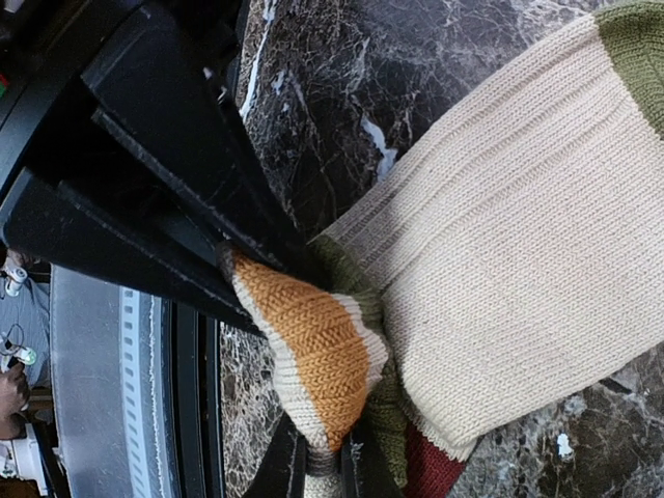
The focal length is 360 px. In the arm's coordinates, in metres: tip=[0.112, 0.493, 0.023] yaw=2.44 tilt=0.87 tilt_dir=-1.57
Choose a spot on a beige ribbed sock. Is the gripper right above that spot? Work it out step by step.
Beige ribbed sock: pixel (508, 243)
Going straight down, the gripper lands at: (350, 418)
Offset right in the image ~ 0.051 m
Offset up in the image ~ 0.050 m
Image right, in the arm's axes = (cos(yaw), sin(yaw)) = (cos(2.44), sin(2.44)) = (-0.764, 0.645)
Image up, in the arm's axes = (-sin(yaw), cos(yaw)) = (-0.645, -0.764)
Move = offset right * image right + offset up * image up = 0.051 * (-0.764, 0.645) + 0.050 * (-0.645, -0.764) = (-0.071, -0.005) m
New position = tip + move = (0.112, 0.493) + (-0.071, -0.005) = (0.041, 0.488) m
Distance to move = sqrt((-0.071)**2 + (-0.005)**2) = 0.071 m
Lined up (within 0.02 m)? 0.071 >= 0.02, so no
